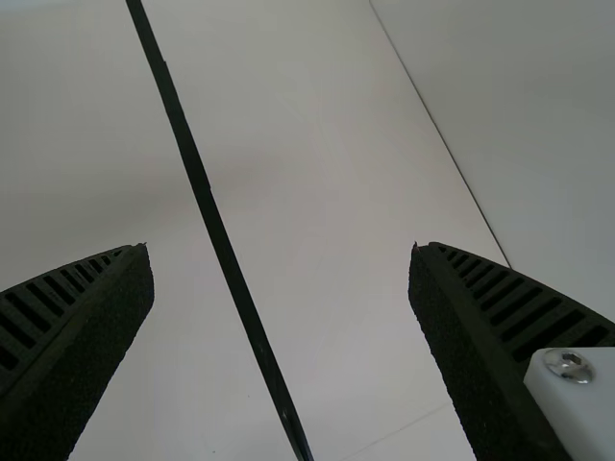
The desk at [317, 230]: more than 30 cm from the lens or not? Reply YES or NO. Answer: YES
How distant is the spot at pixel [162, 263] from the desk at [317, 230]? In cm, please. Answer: 16.9 cm
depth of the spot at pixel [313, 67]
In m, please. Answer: 0.492 m
